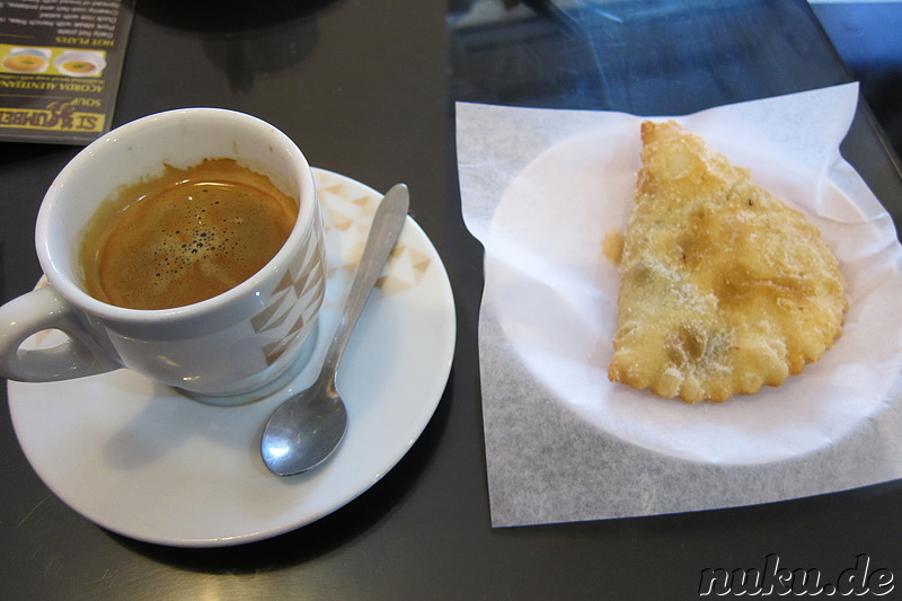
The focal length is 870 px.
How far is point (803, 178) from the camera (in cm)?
34.0
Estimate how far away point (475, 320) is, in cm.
31.3
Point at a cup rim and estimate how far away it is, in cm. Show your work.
Location: (200, 306)
Edges: (40, 258), (315, 191)
Size in the image = sqrt((315 - 40)^2 + (258 - 191)^2) = 283 px
Real size: about 7.6 cm
Distance from the camera = focal length * real size / size in the image = 870 * 7.6 / 283 = 23.4 cm
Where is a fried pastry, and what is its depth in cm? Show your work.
Location: (716, 279)
Edges: (666, 123), (754, 391)
Size in the image = sqrt((754 - 666)^2 + (391 - 123)^2) = 282 px
Real size: about 10.0 cm
Distance from the camera = focal length * real size / size in the image = 870 * 10.0 / 282 = 30.9 cm
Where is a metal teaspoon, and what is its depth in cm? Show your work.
Location: (321, 400)
Edges: (283, 475), (403, 184)
Size in the image = sqrt((403 - 283)^2 + (475 - 184)^2) = 315 px
Real size: about 9.5 cm
Distance from the camera = focal length * real size / size in the image = 870 * 9.5 / 315 = 26.2 cm
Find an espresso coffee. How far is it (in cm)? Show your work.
Location: (184, 236)
Edges: (82, 270), (294, 200)
Size in the image = sqrt((294 - 82)^2 + (270 - 200)^2) = 223 px
Real size: about 6.9 cm
Distance from the camera = focal length * real size / size in the image = 870 * 6.9 / 223 = 26.9 cm
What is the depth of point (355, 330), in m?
0.29
